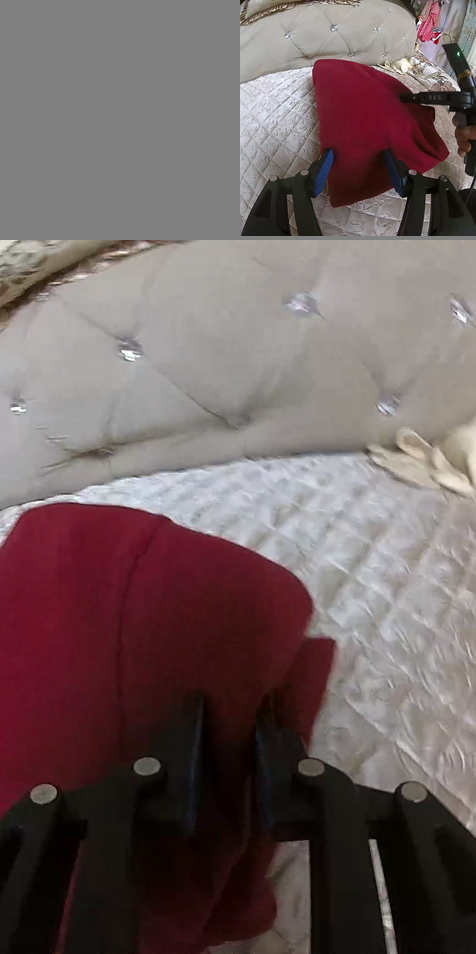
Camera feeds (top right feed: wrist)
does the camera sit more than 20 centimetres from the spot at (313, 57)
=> Yes
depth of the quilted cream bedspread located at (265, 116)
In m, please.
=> Looks like 0.17 metres.
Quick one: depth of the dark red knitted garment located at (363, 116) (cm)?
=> Looks like 14 centimetres.
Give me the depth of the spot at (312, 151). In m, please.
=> I'd say 0.15 metres.
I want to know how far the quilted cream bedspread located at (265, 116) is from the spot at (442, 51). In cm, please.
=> I get 198 centimetres.
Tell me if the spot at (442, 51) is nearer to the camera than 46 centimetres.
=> No
